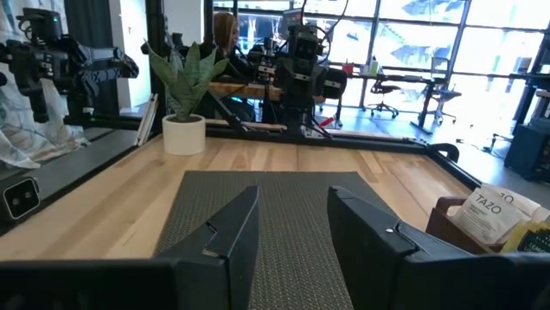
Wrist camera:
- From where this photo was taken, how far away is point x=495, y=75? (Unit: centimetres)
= 394.4
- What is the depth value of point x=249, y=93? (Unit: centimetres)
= 169.7
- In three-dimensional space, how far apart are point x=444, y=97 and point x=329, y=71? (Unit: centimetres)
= 446.2
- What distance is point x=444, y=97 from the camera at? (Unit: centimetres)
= 423.8
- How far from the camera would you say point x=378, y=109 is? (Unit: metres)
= 4.629
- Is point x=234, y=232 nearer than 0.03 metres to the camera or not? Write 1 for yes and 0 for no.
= 0
